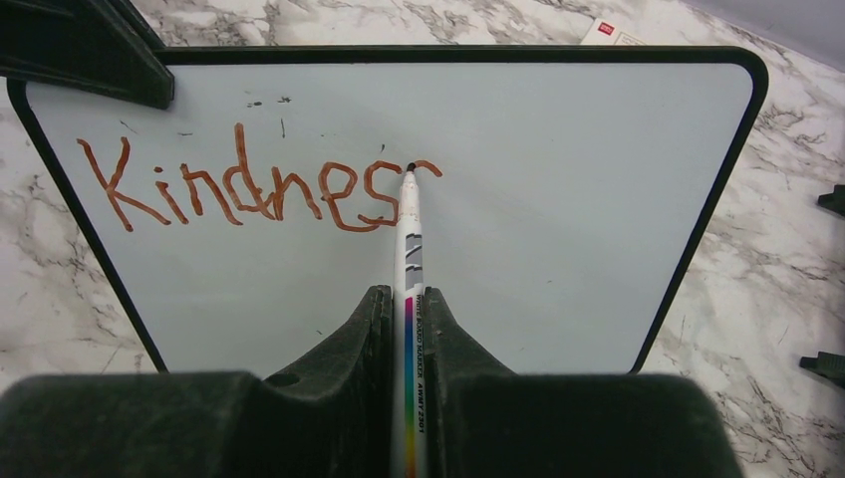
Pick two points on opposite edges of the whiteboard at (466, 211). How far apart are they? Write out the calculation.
Actual size ≈ 29.3 cm
Edge pixels: (75, 213), (711, 210)
Size in the image = sqrt((711 - 75)^2 + (213 - 210)^2) = 636 px
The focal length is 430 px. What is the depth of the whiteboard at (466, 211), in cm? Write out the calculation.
Depth = focal length * actual size / size in the image = 430 * 29.3 / 636 = 19.8 cm
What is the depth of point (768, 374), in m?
0.324
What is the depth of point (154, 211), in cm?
19.3
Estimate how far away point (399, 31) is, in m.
0.411
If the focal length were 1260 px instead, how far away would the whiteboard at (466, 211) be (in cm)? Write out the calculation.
Depth = focal length * actual size / size in the image = 1260 * 29.3 / 636 = 58.0 cm
